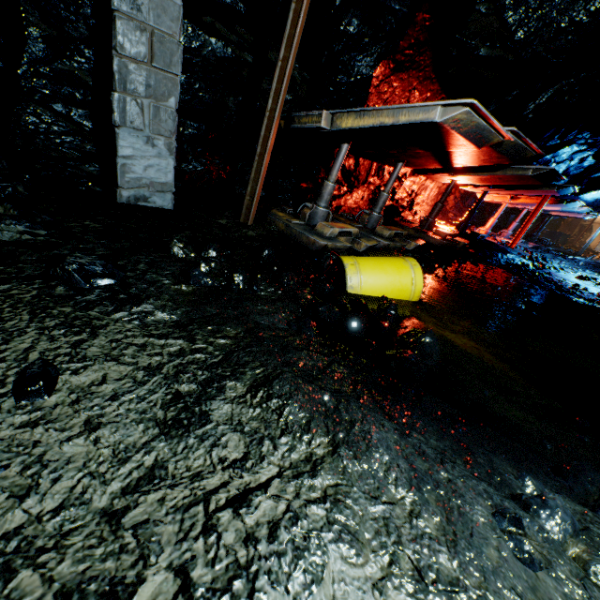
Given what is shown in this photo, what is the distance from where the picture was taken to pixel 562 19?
5.12 metres

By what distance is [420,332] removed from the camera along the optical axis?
126 inches

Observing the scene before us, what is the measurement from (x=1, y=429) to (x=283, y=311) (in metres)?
2.09

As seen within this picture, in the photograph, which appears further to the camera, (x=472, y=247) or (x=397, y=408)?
(x=472, y=247)

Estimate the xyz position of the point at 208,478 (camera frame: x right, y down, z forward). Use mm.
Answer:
(-382, 746, 1254)

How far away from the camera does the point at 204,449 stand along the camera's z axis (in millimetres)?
1377

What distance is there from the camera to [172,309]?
7.99 feet

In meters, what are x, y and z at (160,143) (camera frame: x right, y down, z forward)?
(-2.04, -2.28, 4.39)

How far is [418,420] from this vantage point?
6.64 feet

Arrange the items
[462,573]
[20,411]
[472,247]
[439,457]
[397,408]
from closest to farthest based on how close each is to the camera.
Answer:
[462,573] → [20,411] → [439,457] → [397,408] → [472,247]

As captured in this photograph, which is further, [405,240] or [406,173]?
[406,173]

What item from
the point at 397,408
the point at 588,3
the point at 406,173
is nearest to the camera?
the point at 397,408

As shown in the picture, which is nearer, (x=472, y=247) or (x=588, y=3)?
(x=588, y=3)

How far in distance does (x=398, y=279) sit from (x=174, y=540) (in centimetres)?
392

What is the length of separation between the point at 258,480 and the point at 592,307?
884cm

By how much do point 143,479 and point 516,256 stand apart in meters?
11.5

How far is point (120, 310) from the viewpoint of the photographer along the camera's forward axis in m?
2.21

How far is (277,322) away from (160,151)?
3421mm

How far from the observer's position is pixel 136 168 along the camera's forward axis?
4.31m

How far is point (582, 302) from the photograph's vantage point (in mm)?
6984

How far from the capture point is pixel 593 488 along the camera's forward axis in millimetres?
1871

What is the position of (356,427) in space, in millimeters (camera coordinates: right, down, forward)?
(312, 698, 1648)

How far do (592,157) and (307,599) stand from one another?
12413mm
